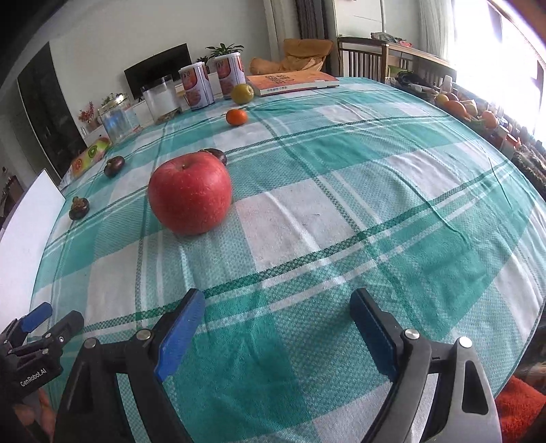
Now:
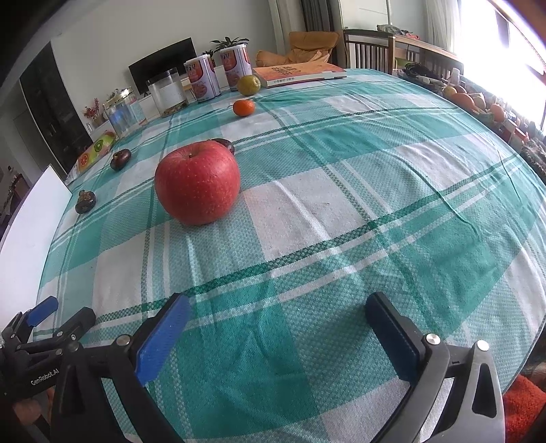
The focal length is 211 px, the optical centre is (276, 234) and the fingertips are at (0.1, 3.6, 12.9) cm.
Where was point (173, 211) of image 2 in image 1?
[166, 221]
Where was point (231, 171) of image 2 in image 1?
[224, 183]
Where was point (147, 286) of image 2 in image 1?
[141, 295]
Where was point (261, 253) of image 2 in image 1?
[253, 263]
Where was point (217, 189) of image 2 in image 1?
[210, 201]
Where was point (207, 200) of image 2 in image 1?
[200, 211]
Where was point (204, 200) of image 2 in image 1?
[197, 211]
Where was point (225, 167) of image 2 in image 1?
[217, 179]
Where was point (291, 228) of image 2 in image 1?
[282, 239]
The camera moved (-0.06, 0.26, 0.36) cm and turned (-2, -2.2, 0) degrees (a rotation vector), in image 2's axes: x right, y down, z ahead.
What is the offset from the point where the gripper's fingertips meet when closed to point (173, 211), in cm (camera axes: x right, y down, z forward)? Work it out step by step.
Match in image 1: (166, 221)
Lens distortion: too large to triangulate
Depth by eye ≈ 14.3 cm
Right of the camera ≈ -7.7 cm
Down from the camera ≈ -1.7 cm
Offset = (right, down, depth) - fingertips = (-7.7, -1.7, 14.3) - (0.1, 3.6, 12.9) = (-7.8, -5.3, 1.4) cm
Between the fingers? no
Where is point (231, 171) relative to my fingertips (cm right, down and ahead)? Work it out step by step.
Match in image 1: (224, 183)
Lens distortion: small
Corrected for the turn = (224, 183) rotated by (2, 2.2, 0) degrees = (232, 176)
Disparity in y = 176 - 171 = 5 px, too small to triangulate
Depth by eye ≈ 14.3 cm
Right of the camera ≈ -3.2 cm
Down from the camera ≈ -4.5 cm
Offset = (right, down, depth) - fingertips = (-3.2, -4.5, 14.3) - (0.1, 3.6, 12.9) = (-3.3, -8.1, 1.4) cm
Between the fingers? no
